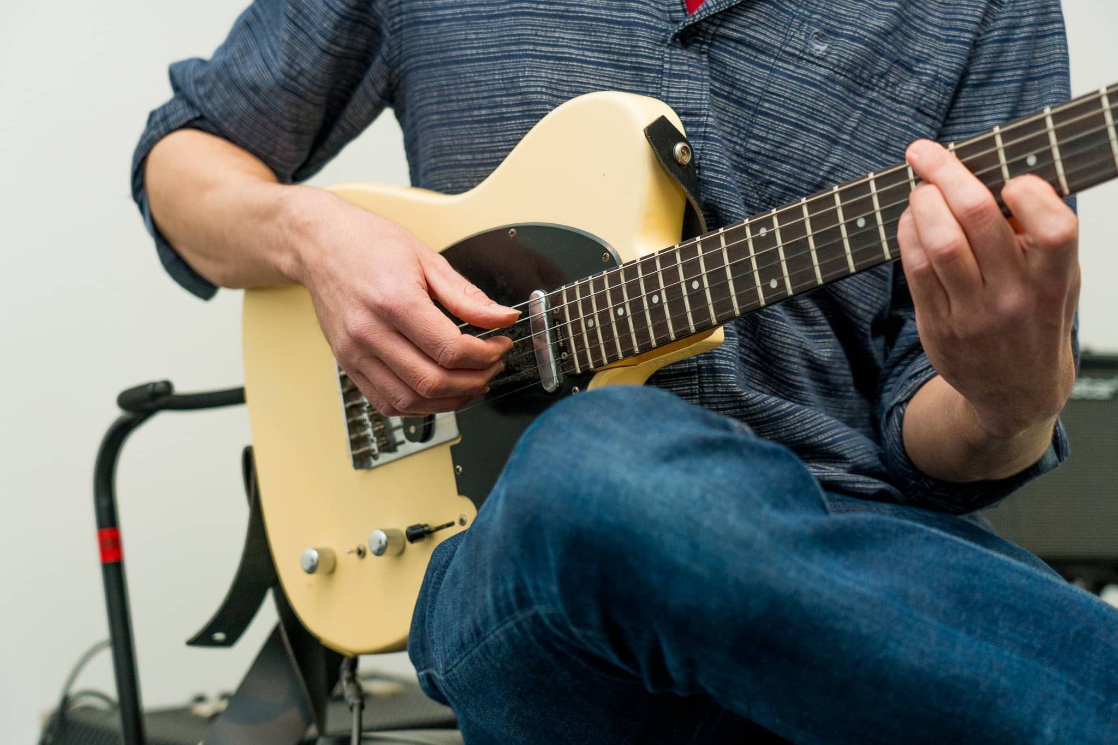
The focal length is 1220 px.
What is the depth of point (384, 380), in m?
0.70
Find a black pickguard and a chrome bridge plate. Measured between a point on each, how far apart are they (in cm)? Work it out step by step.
Black pickguard: at (521, 387), depth ≈ 70.4 cm
Chrome bridge plate: at (387, 430), depth ≈ 77.3 cm
Offset in the image plane ≈ 9.1 cm
Depth offset = 77.3 - 70.4 = 6.9 cm
Total distance = √(offset in the image plane² + depth offset²) = √(9.1² + 6.9²) = 11.4 cm
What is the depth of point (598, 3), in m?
0.76
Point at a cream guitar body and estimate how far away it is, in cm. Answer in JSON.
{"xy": [427, 477], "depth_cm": 75.3}
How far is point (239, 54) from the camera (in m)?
0.85
